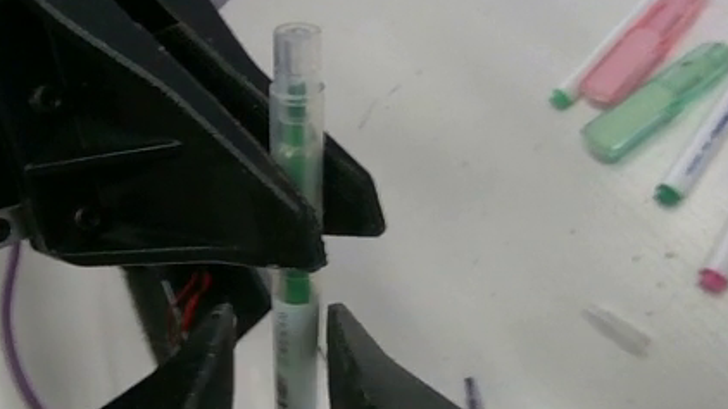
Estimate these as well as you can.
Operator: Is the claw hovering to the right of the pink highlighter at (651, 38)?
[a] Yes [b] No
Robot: b
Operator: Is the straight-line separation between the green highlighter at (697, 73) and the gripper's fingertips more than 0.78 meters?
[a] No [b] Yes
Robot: a
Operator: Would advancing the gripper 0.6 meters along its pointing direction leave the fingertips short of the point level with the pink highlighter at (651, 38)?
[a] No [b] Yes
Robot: a
